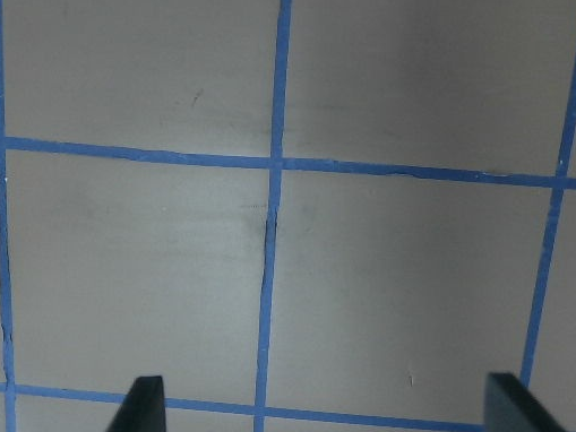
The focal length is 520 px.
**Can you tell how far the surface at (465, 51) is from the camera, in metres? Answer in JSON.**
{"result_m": 0.421}

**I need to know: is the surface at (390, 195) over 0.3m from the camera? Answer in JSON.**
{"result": true}

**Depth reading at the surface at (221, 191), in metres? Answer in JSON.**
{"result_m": 0.455}

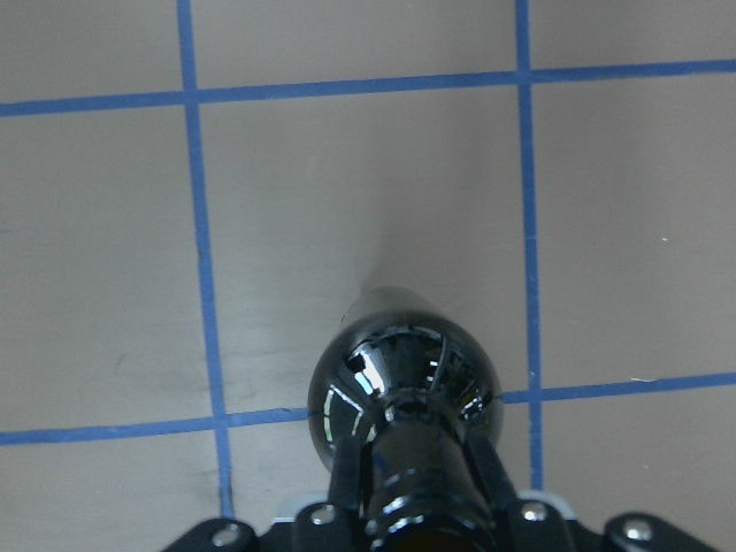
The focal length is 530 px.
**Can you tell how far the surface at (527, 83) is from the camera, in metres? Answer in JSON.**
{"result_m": 0.387}

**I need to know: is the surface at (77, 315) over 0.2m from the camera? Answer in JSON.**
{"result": true}

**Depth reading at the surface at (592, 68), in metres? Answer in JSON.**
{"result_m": 0.388}

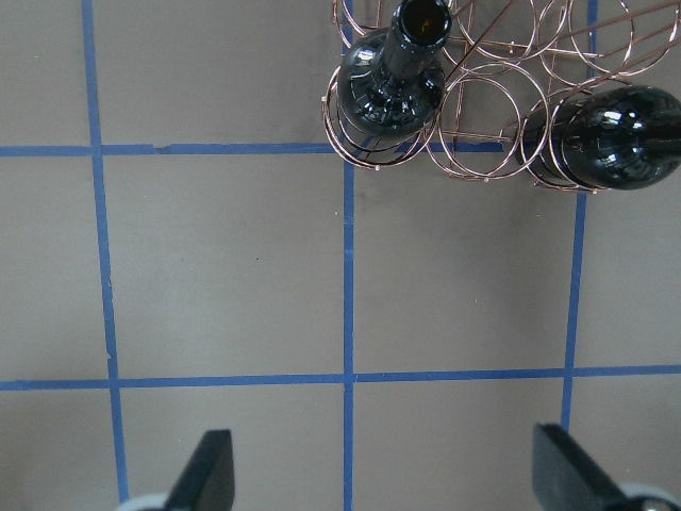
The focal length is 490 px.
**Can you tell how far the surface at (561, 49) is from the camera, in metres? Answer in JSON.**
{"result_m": 0.480}

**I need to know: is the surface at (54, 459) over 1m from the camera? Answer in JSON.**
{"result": false}

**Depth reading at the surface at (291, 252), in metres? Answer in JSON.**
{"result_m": 0.499}

